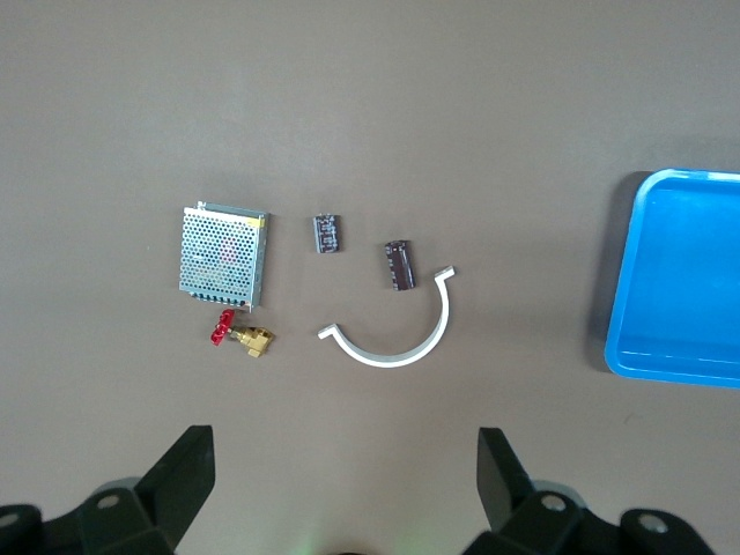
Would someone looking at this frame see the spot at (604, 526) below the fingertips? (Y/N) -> Y
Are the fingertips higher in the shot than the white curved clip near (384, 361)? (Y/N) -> N
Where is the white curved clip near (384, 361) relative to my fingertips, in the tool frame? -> right 2.4 centimetres / down 8.3 centimetres / forward 43.8 centimetres
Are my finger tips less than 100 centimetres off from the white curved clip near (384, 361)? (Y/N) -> Y
